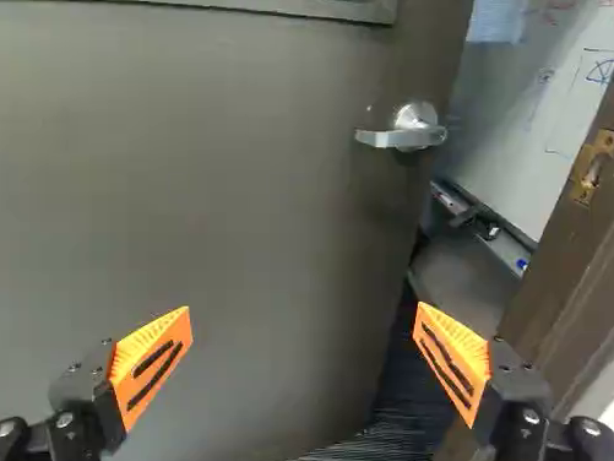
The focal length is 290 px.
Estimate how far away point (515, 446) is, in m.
0.093
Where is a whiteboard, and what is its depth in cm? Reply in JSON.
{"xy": [555, 3], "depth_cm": 67.6}
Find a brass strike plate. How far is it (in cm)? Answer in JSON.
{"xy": [595, 153], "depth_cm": 26.5}
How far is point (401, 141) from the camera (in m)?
0.451
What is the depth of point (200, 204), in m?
0.460
